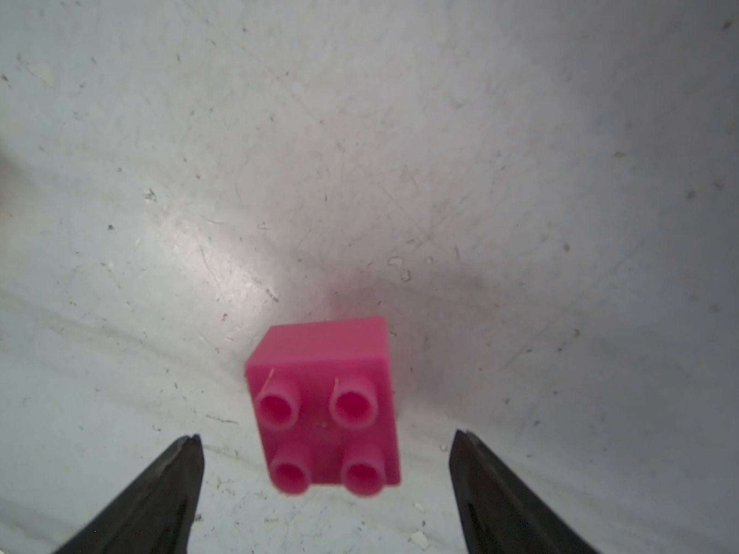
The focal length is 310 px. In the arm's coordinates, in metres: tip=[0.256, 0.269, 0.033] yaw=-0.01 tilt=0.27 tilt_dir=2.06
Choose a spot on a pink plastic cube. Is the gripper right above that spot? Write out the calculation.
Pink plastic cube: pixel (318, 368)
Where the gripper would land: (331, 413)
Offset right in the image ≈ 0.002 m
Offset up in the image ≈ 0.037 m
Image right, in the arm's axes = (cos(yaw), sin(yaw)) = (cos(-0.01), sin(-0.01)) = (1.000, -0.010)
Image up, in the arm's axes = (-sin(yaw), cos(yaw)) = (0.010, 1.000)
Move = offset right * image right + offset up * image up = 0.002 * (1.000, -0.010) + 0.037 * (0.010, 1.000) = (0.002, 0.037) m
New position = tip + move = (0.256, 0.269) + (0.002, 0.037) = (0.258, 0.306) m
Length of the move = sqrt(0.002^2 + 0.037^2) = 0.037 m
Lined up (within 0.02 m)? 0.037 >= 0.02, so no
